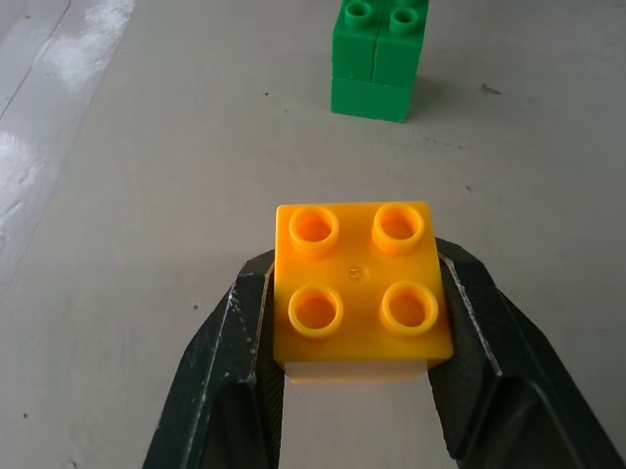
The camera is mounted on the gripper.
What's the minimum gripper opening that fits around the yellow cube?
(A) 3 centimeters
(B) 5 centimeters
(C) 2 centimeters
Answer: (A)
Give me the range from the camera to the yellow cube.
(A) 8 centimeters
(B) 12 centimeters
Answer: (A)
